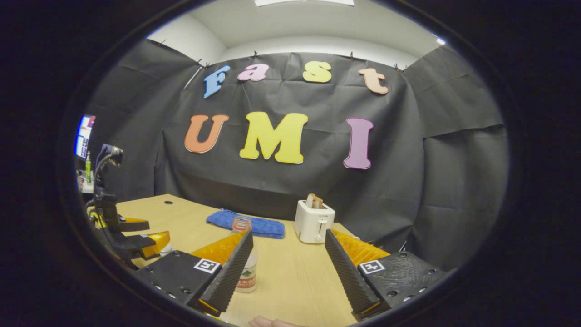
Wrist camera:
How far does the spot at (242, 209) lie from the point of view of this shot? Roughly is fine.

Roughly 30 in from the viewpoint.

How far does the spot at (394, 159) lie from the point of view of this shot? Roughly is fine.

Roughly 24 in from the viewpoint.

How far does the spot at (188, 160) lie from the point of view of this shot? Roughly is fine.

Roughly 32 in from the viewpoint.

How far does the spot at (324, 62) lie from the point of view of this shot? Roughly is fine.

Roughly 31 in from the viewpoint.

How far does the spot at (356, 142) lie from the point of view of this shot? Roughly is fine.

Roughly 26 in from the viewpoint.

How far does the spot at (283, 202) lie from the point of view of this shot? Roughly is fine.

Roughly 29 in from the viewpoint.

